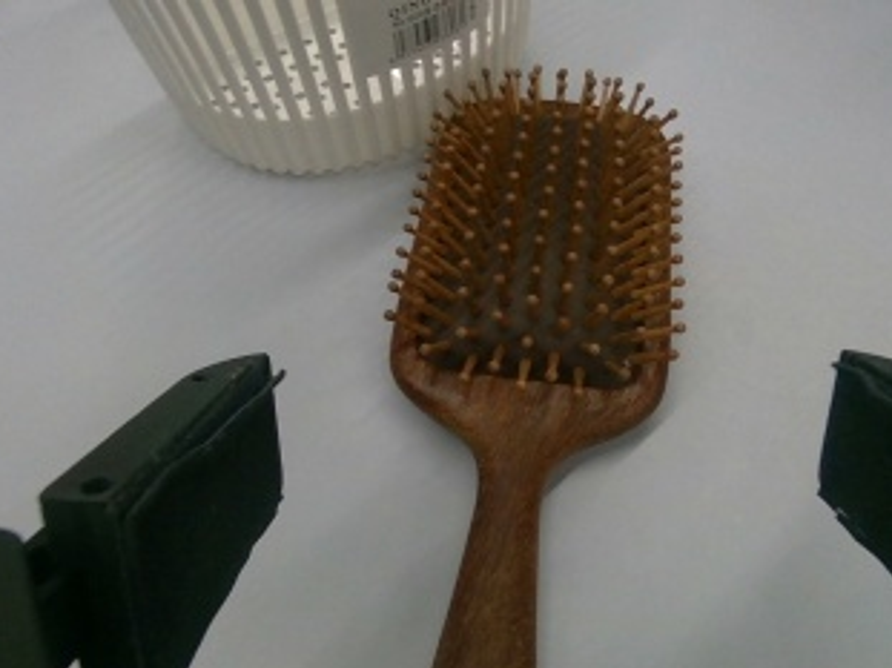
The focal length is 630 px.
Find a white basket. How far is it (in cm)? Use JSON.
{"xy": [305, 81], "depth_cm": 19.6}
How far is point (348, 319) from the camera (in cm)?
20.7
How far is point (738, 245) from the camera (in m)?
0.217
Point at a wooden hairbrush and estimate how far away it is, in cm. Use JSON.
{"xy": [534, 328], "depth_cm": 17.6}
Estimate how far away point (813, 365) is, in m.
0.195
